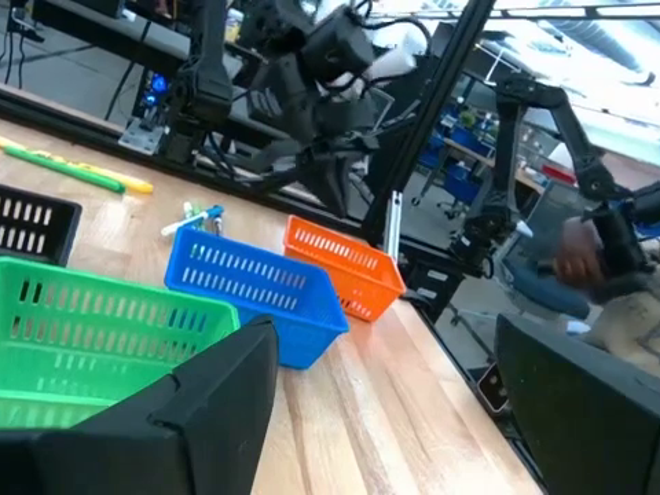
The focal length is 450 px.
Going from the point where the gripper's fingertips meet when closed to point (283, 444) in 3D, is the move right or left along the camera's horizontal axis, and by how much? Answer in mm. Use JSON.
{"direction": "left", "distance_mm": 45}

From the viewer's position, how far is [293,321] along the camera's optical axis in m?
0.345

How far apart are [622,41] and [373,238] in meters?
3.923

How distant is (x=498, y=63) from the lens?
3916mm

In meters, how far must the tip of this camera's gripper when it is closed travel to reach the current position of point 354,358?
0.349

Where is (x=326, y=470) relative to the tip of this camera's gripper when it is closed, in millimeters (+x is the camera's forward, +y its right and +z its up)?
(192, -16, -132)

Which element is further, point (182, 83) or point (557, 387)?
point (182, 83)

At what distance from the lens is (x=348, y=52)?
0.491 meters

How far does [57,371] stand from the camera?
285mm

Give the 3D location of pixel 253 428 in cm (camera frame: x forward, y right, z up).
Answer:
(8.6, -1.5, -3.5)

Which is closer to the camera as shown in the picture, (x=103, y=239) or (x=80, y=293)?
(x=80, y=293)

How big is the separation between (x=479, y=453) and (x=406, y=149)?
21.57 inches

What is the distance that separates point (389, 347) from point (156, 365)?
10.44 inches

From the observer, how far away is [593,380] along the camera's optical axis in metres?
0.070

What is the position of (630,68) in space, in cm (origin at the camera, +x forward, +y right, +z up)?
(365.1, 253.3, 151.3)

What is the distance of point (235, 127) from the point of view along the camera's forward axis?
1.017 m

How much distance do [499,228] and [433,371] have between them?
0.336m

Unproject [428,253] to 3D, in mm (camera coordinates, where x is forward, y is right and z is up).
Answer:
(769, 171, -11)

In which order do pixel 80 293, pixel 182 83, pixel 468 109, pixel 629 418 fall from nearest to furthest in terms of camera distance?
pixel 629 418
pixel 80 293
pixel 182 83
pixel 468 109

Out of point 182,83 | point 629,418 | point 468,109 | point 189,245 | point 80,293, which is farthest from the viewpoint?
point 468,109

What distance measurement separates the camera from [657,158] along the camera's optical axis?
12.479 ft

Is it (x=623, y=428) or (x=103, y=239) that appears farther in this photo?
(x=103, y=239)

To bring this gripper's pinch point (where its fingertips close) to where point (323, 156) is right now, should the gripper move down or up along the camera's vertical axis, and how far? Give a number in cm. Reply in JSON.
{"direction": "up", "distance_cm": 12.8}

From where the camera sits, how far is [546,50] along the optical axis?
3.812 meters

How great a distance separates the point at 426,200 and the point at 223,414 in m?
3.752

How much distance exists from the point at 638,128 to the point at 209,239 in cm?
461.5

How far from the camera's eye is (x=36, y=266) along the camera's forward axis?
27.9 cm
